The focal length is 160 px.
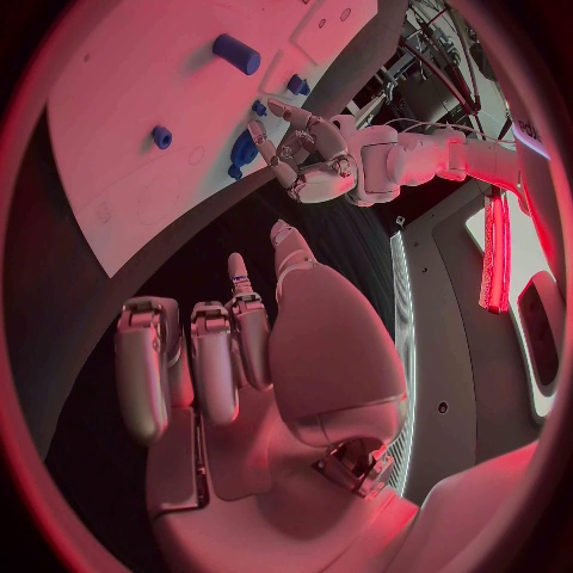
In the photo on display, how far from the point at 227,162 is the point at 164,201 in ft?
0.384

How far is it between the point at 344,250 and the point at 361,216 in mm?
852

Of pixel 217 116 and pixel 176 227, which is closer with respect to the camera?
pixel 217 116

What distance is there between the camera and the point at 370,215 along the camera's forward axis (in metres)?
2.142

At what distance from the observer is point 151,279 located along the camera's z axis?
0.249 m

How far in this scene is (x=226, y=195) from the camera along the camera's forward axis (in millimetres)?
333

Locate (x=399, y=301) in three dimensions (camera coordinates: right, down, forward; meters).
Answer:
(1.696, 0.182, 1.959)

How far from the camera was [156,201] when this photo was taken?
151 mm

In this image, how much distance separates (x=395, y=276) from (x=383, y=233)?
69.0 cm

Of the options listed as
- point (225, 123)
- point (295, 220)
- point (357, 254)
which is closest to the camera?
point (225, 123)

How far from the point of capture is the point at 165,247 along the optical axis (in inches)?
9.83

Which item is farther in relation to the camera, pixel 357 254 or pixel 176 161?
pixel 357 254

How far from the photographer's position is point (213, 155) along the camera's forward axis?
0.611 feet

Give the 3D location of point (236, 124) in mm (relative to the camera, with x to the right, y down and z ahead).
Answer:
(-63, -179, 175)

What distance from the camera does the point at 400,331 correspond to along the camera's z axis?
5.697 ft

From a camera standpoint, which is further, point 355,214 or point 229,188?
point 355,214

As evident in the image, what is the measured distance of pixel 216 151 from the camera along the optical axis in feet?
0.608

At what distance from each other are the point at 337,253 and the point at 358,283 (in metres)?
0.303

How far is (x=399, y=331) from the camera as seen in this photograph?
5.677 ft

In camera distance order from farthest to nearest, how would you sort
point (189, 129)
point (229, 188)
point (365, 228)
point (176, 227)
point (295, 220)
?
point (365, 228) → point (295, 220) → point (229, 188) → point (176, 227) → point (189, 129)

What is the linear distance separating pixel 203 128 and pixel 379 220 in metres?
3.078

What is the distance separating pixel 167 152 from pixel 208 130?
0.054 meters

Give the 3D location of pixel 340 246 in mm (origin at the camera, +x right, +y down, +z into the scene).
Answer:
(462, -248, 1203)
